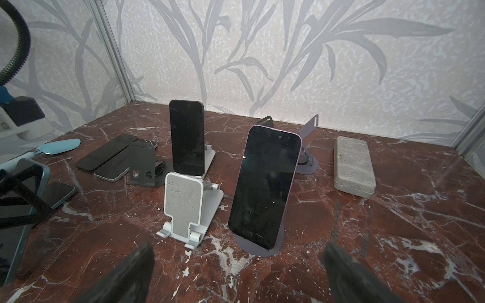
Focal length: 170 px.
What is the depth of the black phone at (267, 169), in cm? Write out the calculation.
Actual size ≈ 14.4 cm
Edges: (250, 241), (277, 129)
Apparent size = √((277 - 250)² + (241 - 129)²) = 115 px
Distance from the camera = focal length × actual size / apparent size = 170 × 14.4 / 115 = 21.3 cm
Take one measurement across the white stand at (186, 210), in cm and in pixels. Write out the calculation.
Actual size ≈ 8.5 cm
Edges: (164, 202), (212, 219)
Apparent size = √((212 - 164)² + (219 - 202)²) = 51 px
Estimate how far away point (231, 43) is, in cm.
55.7
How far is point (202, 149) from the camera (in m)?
0.351
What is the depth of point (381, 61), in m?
0.453
